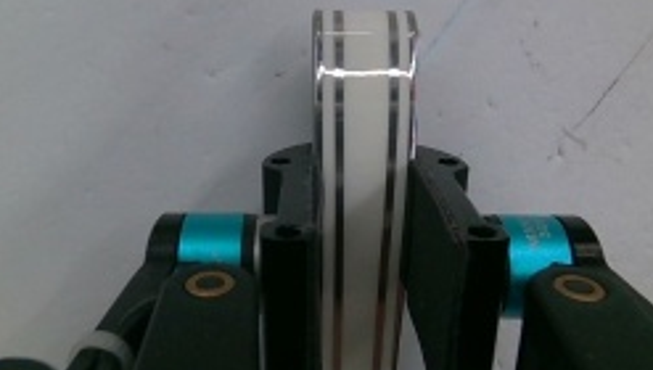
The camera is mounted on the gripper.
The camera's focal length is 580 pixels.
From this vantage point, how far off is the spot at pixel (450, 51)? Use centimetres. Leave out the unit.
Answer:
11.7
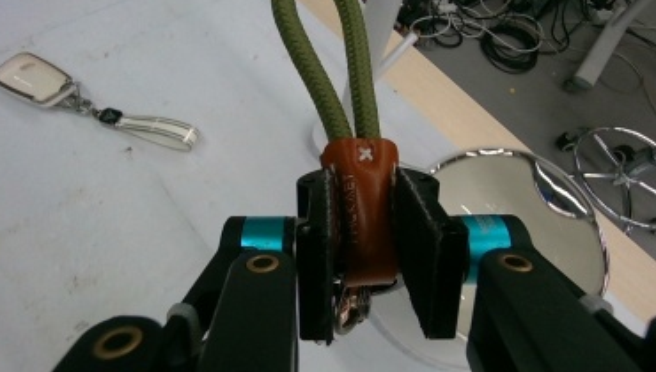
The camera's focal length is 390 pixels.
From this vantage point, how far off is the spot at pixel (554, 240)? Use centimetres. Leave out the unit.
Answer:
23.9
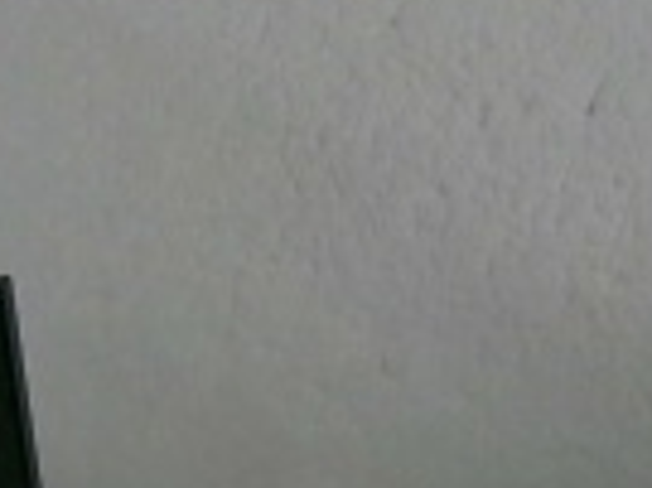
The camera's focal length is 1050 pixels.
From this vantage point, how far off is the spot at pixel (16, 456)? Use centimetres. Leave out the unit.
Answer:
9.1
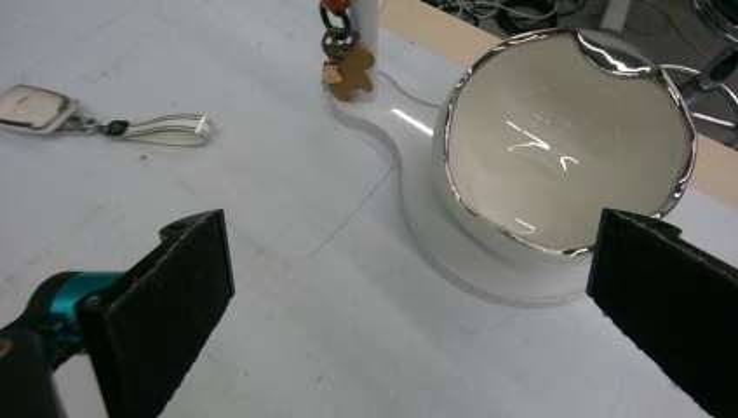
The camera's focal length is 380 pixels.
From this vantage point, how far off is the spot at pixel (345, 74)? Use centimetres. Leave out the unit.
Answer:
27.9
